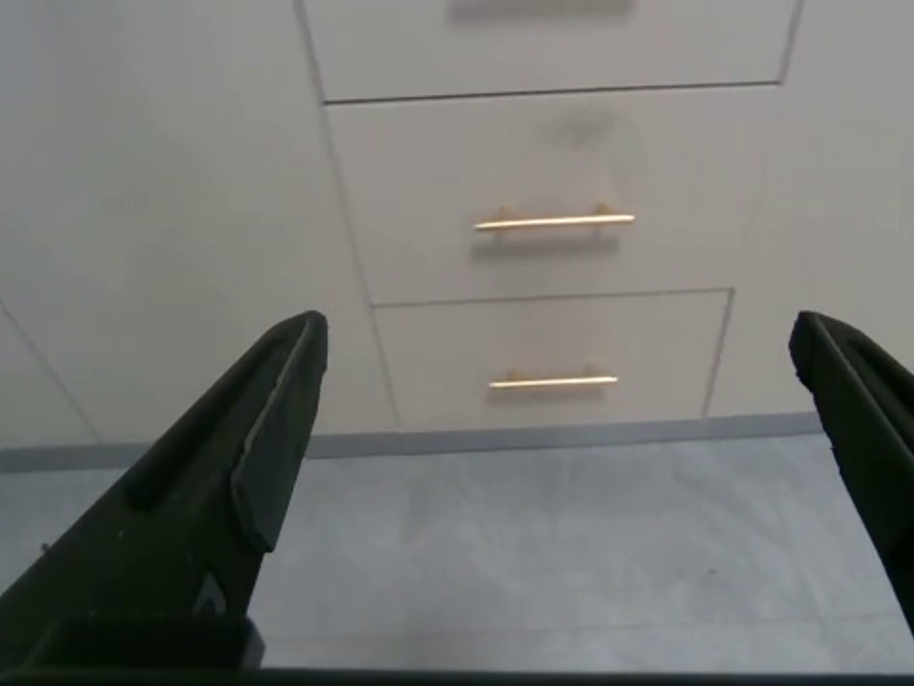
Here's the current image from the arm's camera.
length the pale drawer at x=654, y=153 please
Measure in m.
Around 0.401 metres, longest side.
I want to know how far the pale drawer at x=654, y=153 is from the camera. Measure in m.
Roughly 0.582 metres from the viewpoint.
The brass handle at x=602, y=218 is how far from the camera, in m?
Maybe 0.617 metres.
